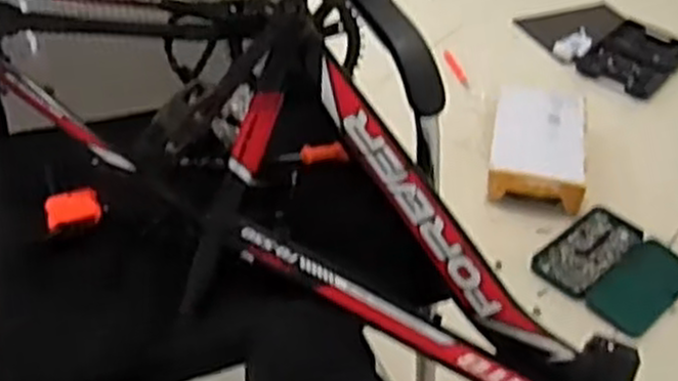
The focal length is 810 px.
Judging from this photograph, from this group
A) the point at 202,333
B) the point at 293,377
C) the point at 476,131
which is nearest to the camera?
the point at 293,377

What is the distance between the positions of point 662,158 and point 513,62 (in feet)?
1.518

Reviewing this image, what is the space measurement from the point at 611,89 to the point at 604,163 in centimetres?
34.9

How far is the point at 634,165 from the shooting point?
176.9cm

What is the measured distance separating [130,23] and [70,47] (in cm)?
7.7

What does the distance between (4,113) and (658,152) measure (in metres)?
1.372

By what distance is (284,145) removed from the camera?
1.035 metres

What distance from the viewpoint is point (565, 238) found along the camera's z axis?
5.272 ft

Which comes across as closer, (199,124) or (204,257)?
(199,124)

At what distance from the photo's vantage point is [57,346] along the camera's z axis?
0.834 m

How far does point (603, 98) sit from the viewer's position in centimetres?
195.8

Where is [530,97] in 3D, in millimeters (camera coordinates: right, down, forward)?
(431, -209, 1808)

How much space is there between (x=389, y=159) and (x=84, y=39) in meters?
0.402

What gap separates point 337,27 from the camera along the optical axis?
95.5cm

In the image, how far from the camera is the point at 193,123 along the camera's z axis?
762mm

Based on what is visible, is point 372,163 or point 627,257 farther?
point 627,257

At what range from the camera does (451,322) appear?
896 mm

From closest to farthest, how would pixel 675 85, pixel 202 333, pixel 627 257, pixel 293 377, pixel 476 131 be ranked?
1. pixel 293 377
2. pixel 202 333
3. pixel 627 257
4. pixel 476 131
5. pixel 675 85

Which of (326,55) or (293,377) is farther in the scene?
(326,55)

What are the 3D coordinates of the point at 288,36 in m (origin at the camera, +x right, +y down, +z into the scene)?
(-0.053, -0.162, 0.854)

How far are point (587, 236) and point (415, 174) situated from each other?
0.844 m

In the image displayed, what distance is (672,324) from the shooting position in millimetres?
1438

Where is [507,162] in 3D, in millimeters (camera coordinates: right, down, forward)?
(353, -59, 1687)
